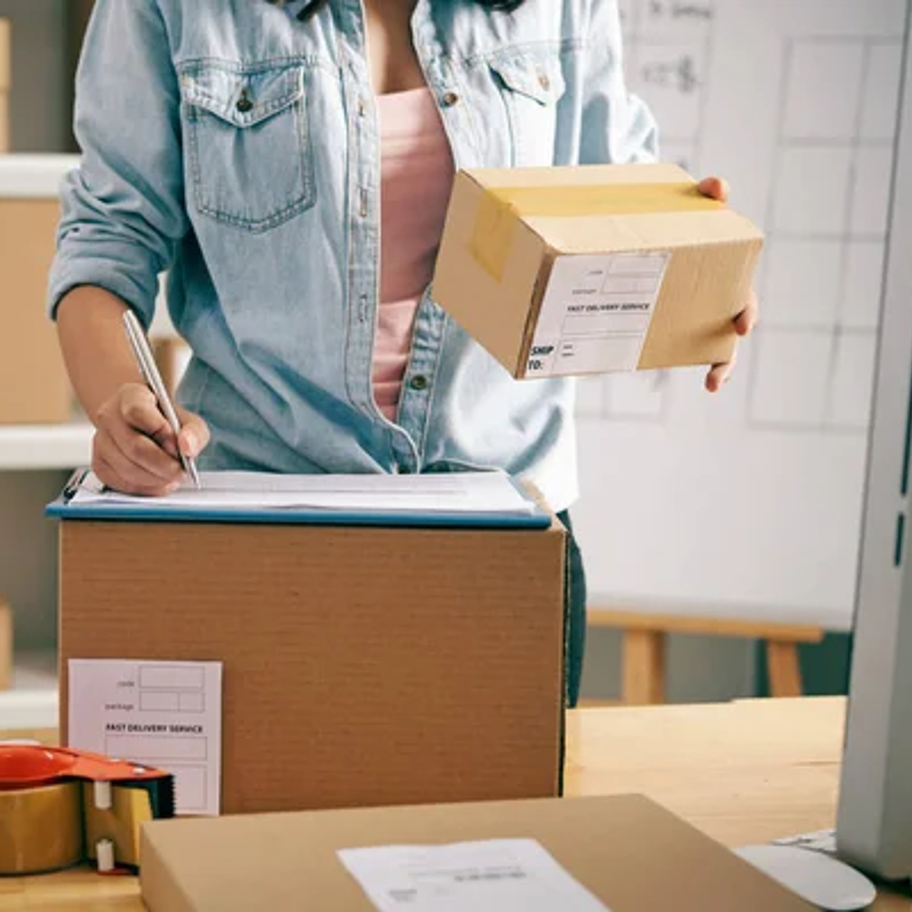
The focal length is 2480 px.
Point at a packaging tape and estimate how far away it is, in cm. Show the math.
Position in the image: (571, 206)
Endpoints: (475, 226), (726, 204)
Apparent size = sqrt((726 - 475)^2 + (226 - 204)^2) = 252 px
Real size ≈ 16.2 cm
Depth = focal length * real size / apparent size = 2480 * 16.2 / 252 = 159.4 cm
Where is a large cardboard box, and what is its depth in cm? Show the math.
Position in the image: (338, 650)
Endpoints: (60, 591), (562, 701)
Apparent size = sqrt((562 - 60)^2 + (701 - 591)^2) = 514 px
Real size ≈ 31.8 cm
Depth = focal length * real size / apparent size = 2480 * 31.8 / 514 = 153.4 cm
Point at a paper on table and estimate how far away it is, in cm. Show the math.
Position in the image: (331, 491)
Endpoints: (76, 495), (532, 505)
Apparent size = sqrt((532 - 76)^2 + (505 - 495)^2) = 456 px
Real size ≈ 29.6 cm
Depth = focal length * real size / apparent size = 2480 * 29.6 / 456 = 161.0 cm
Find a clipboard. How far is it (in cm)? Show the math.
Position in the image: (286, 516)
Endpoints: (49, 507), (550, 525)
Apparent size = sqrt((550 - 49)^2 + (525 - 507)^2) = 501 px
Real size ≈ 30.9 cm
Depth = focal length * real size / apparent size = 2480 * 30.9 / 501 = 153.0 cm
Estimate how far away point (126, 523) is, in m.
1.530
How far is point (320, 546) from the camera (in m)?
1.530
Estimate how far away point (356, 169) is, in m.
1.815
